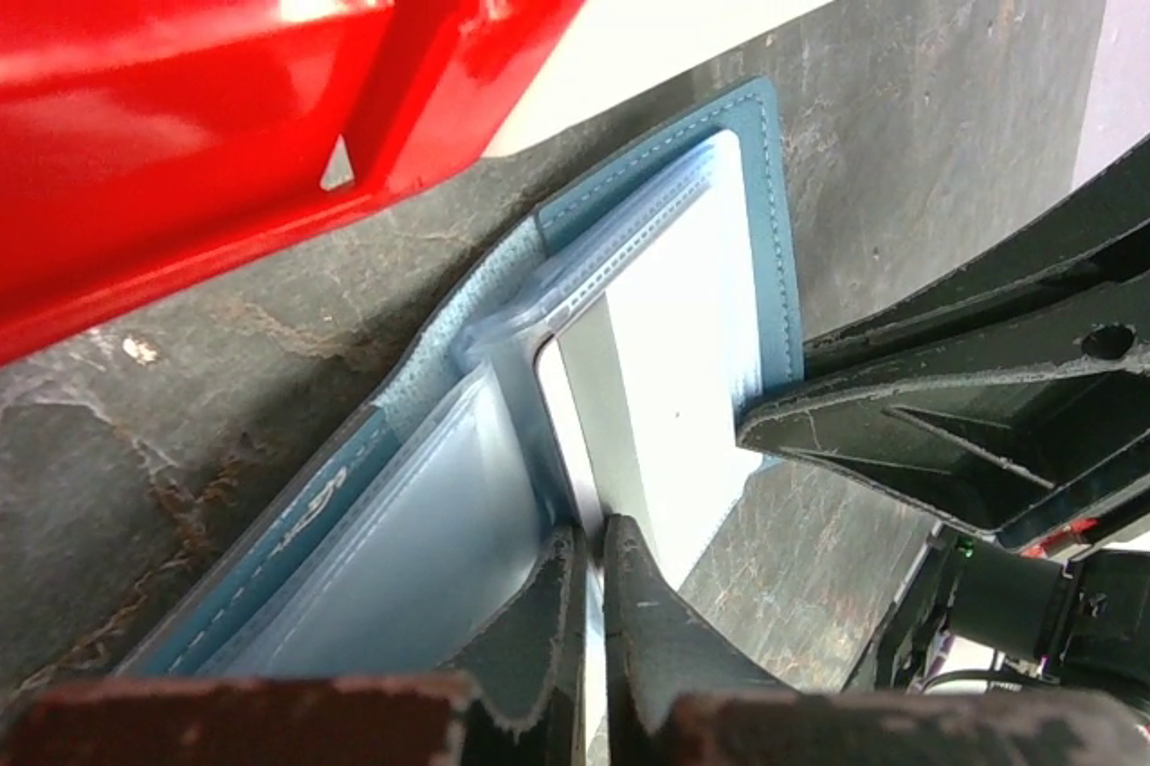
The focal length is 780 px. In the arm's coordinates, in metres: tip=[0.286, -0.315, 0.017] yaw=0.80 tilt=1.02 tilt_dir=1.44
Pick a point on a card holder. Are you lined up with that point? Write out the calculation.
Card holder: at (379, 514)
Spot straight below the gripper: (561, 519)
Gap right in the picture ≈ -0.047 m
Gap up in the picture ≈ 0.021 m
Picture right, in the arm's axes = (cos(yaw), sin(yaw)) = (cos(0.80), sin(0.80)) = (0.697, 0.717)
Picture up, in the arm's axes = (-sin(yaw), cos(yaw)) = (-0.717, 0.697)
Move = gap right × picture right + gap up × picture up = -0.047 × (0.697, 0.717) + 0.021 × (-0.717, 0.697) = (-0.048, -0.019) m
New position = tip + move = (0.286, -0.315) + (-0.048, -0.019) = (0.238, -0.334) m
Length of the move = √((-0.048)² + (-0.019)²) = 0.052 m
Lined up (within 0.02 m)? 0.052 ≥ 0.02, so no
